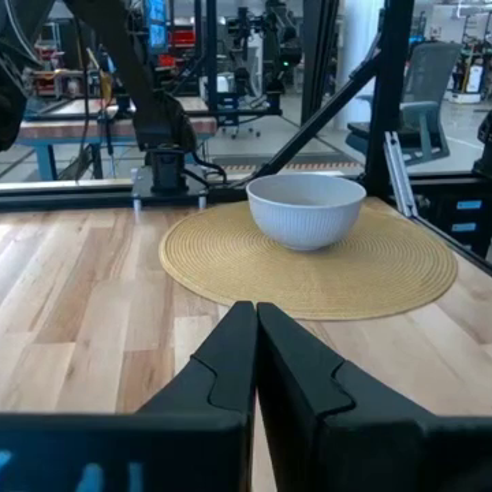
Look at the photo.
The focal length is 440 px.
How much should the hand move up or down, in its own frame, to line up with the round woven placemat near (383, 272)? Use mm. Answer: down 148mm
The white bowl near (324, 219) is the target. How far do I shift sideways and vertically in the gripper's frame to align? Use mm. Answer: right 111mm, down 90mm
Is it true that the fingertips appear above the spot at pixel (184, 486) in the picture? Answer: yes
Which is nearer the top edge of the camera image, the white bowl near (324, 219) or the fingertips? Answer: the white bowl near (324, 219)
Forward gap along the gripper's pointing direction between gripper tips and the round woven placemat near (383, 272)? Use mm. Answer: around 385mm
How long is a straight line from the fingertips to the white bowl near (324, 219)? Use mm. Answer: around 432mm
